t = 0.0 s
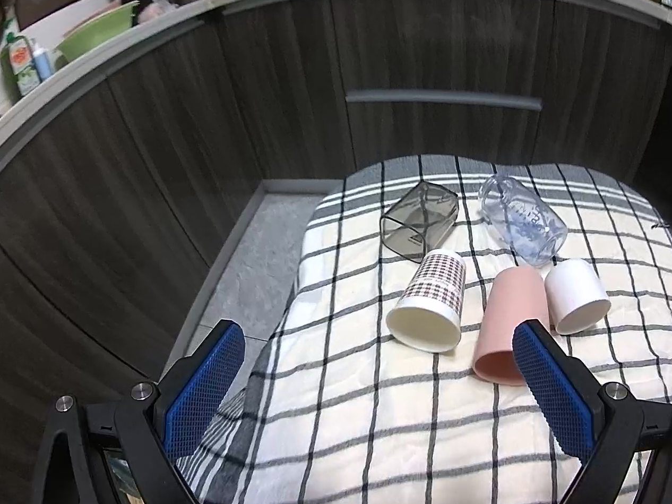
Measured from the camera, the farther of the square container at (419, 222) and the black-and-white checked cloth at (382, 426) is the square container.
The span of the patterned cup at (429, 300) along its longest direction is 10.5 centimetres.
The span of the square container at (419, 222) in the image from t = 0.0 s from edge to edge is 11.1 centimetres.
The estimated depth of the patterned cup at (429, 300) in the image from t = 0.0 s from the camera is 29.1 centimetres.
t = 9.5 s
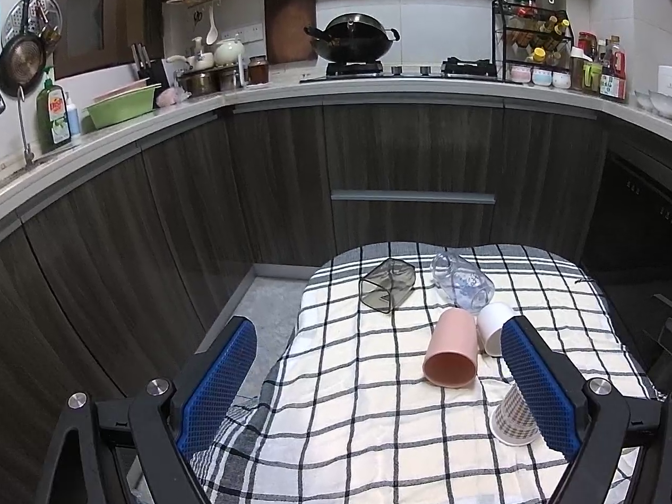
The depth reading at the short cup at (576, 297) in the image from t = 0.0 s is 28.3 centimetres.
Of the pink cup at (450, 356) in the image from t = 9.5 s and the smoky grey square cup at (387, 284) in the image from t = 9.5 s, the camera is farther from the smoky grey square cup.
